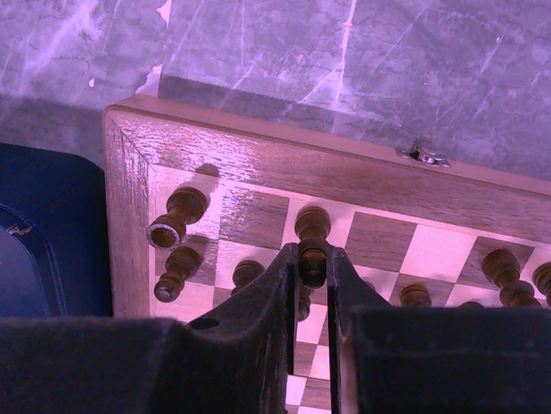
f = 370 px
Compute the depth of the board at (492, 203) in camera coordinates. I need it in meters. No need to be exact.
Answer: around 0.17 m
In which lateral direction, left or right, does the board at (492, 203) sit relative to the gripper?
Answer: right
